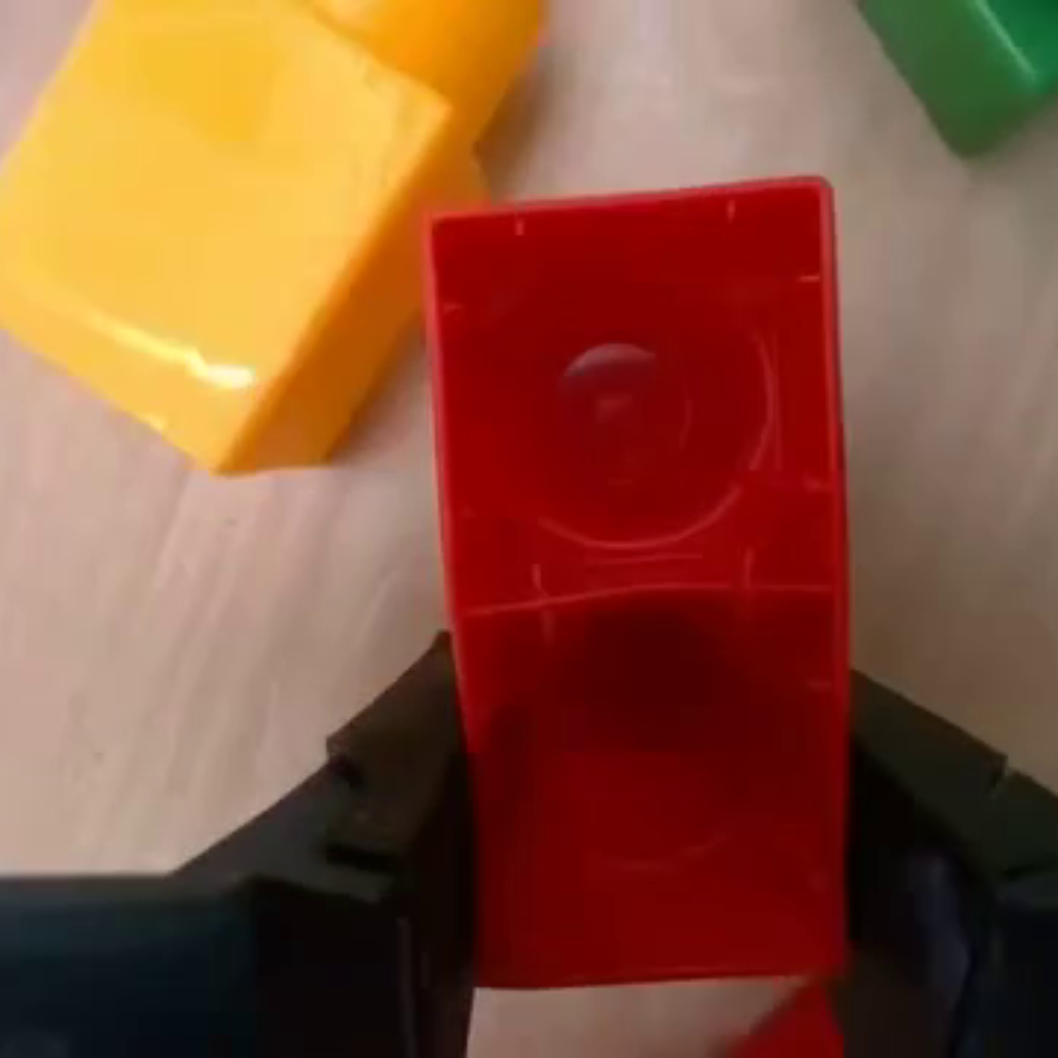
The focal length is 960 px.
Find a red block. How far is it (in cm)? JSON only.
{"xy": [624, 530], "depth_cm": 7.4}
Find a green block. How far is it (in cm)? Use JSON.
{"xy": [1009, 60], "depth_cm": 8.9}
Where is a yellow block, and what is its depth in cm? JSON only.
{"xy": [213, 239], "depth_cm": 8.3}
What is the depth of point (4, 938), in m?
0.04
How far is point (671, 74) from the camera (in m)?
0.11
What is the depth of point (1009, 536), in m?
0.11
